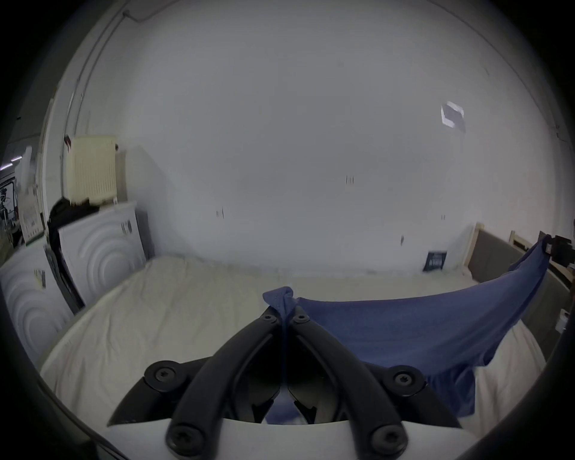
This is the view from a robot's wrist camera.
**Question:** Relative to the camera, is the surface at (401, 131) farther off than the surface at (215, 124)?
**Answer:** No

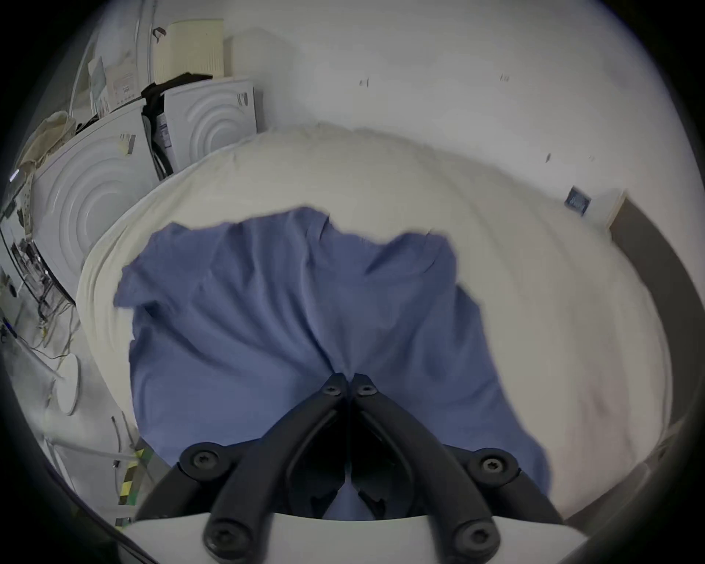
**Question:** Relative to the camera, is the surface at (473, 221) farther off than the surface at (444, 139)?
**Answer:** No

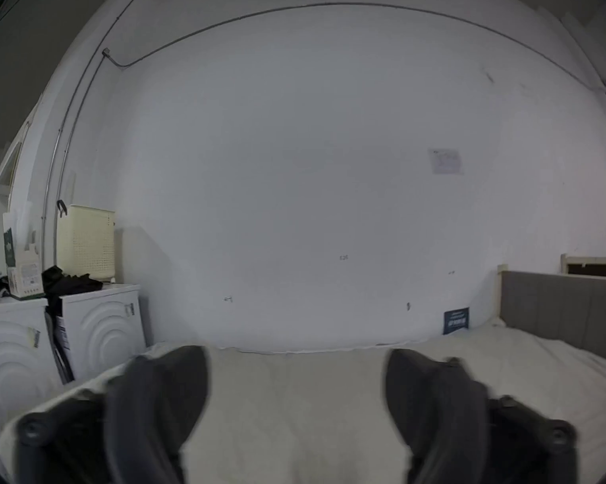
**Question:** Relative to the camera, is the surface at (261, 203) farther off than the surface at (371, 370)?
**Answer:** Yes

